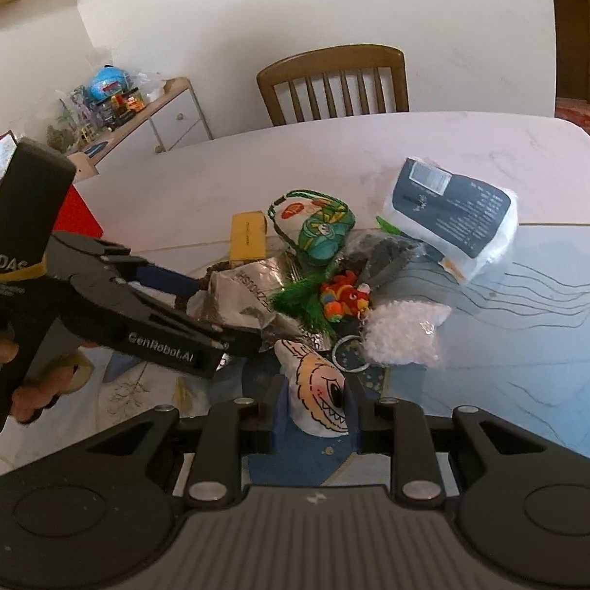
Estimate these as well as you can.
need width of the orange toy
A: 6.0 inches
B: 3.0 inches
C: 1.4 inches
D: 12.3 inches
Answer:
C: 1.4 inches
